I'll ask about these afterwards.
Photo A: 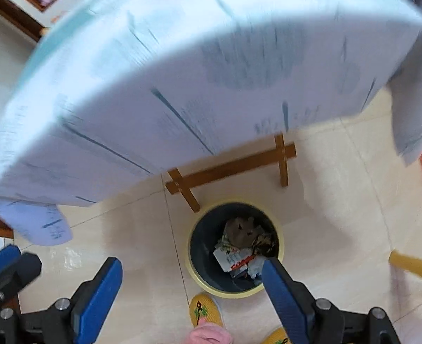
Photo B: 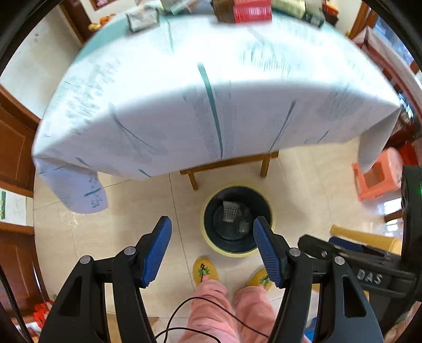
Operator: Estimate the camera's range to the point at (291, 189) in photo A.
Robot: 71.0 cm, roughly.
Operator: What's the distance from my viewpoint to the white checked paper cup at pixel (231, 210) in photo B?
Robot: Maybe 68.5 cm.
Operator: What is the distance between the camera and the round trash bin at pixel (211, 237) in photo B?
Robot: The camera is 50.6 cm from the round trash bin at pixel (211, 237) in photo B.
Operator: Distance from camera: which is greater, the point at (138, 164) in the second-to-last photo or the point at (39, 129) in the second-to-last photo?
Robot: That would be the point at (138, 164) in the second-to-last photo.
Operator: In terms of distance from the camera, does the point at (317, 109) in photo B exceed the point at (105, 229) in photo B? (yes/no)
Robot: No.
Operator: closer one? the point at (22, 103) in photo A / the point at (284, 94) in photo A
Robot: Looks like the point at (284, 94) in photo A.
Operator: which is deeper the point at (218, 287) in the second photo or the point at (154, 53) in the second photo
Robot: The point at (218, 287) in the second photo is deeper.
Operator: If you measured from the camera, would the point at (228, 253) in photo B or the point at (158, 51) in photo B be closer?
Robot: The closer one is the point at (158, 51) in photo B.
